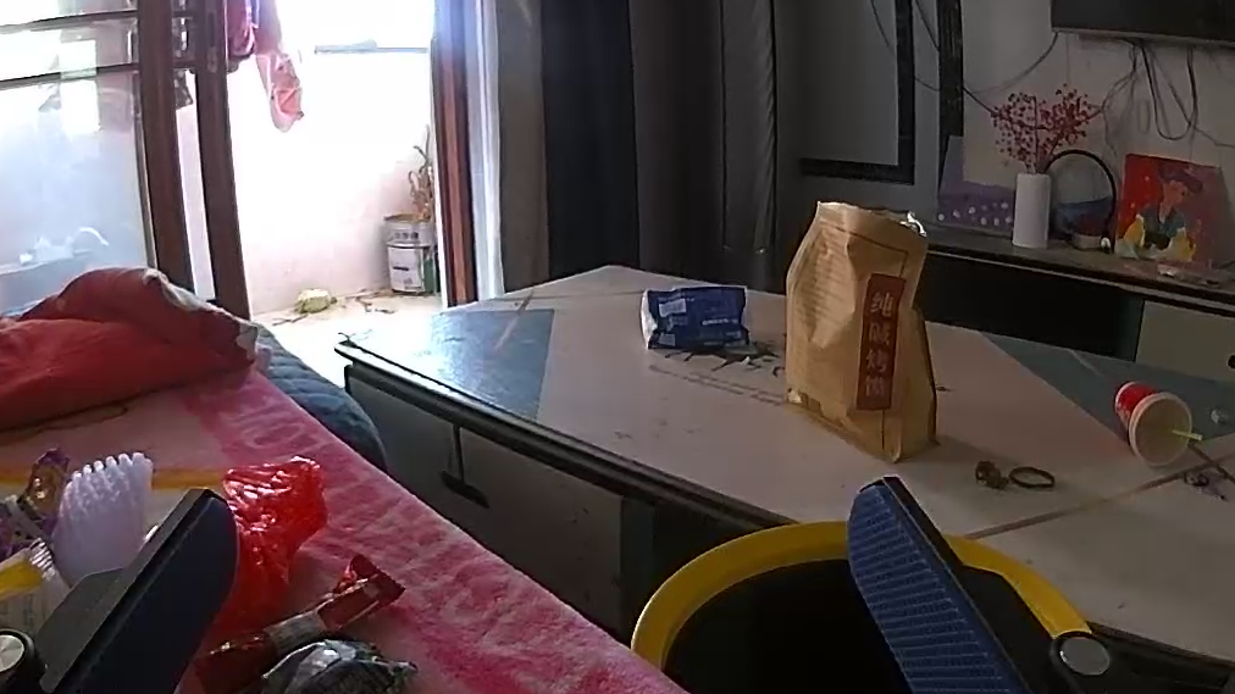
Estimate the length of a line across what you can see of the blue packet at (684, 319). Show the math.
True size ≈ 15.8 cm
Endpoints: (642, 319), (745, 319)
Size in pixels = 745 - 642 = 103 px
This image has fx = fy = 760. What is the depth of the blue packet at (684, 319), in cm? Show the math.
Depth = focal length · true size / size in pixels = 760 · 15.8 / 103 = 116.6 cm
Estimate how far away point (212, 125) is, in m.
1.742
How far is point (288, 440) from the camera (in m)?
0.533
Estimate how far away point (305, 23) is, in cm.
247.0
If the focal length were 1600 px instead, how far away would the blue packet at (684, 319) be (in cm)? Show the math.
Depth = focal length · true size / size in pixels = 1600 · 15.8 / 103 = 245.4 cm
